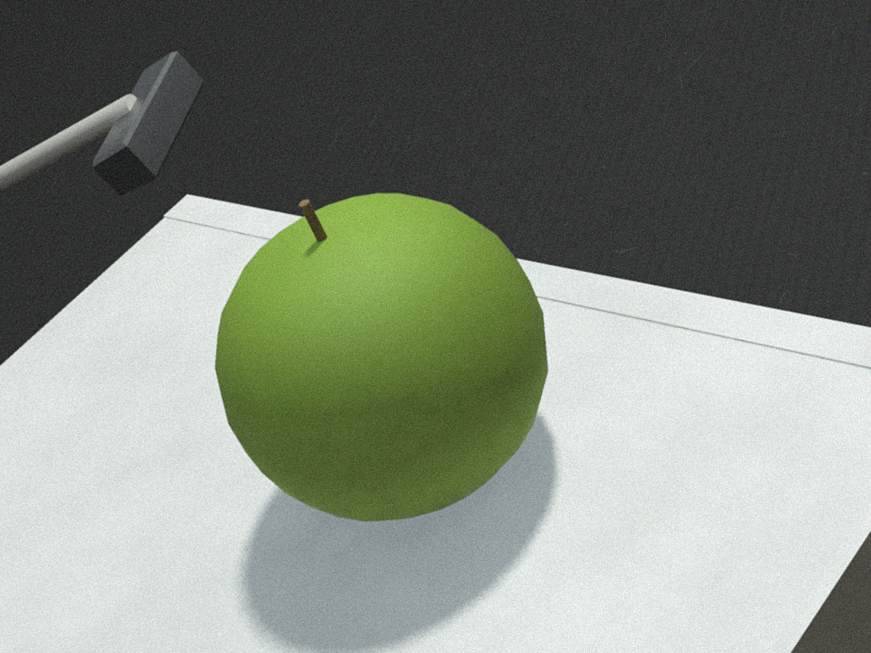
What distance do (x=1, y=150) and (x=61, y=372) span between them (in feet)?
3.67

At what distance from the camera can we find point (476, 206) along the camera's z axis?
1148 millimetres

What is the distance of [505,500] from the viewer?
37.1 centimetres

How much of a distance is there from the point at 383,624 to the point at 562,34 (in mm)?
1007

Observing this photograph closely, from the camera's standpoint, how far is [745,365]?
377 mm

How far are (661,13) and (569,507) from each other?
968 mm

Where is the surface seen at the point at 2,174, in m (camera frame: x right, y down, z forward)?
(-0.233, -0.082, 0.837)

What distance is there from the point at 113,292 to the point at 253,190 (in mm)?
782

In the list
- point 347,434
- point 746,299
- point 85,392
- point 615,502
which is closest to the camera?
point 347,434

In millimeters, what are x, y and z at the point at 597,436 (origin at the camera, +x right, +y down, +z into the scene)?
(39, 27, 377)

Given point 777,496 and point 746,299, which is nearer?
point 777,496

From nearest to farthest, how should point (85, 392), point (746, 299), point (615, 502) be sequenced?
1. point (615, 502)
2. point (85, 392)
3. point (746, 299)

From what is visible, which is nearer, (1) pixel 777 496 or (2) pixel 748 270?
(1) pixel 777 496

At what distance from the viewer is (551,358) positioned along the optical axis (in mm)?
406

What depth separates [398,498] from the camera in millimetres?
347

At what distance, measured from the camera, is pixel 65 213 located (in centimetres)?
138.5

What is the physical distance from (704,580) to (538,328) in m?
0.07

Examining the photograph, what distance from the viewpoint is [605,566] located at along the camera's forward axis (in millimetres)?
343

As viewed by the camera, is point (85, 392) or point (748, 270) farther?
point (748, 270)

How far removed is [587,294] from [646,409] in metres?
0.05

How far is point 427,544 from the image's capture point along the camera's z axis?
36.9 centimetres

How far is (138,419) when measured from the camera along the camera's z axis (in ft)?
1.49

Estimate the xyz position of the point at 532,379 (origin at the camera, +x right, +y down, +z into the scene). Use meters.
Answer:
(0.022, 0.012, 0.353)
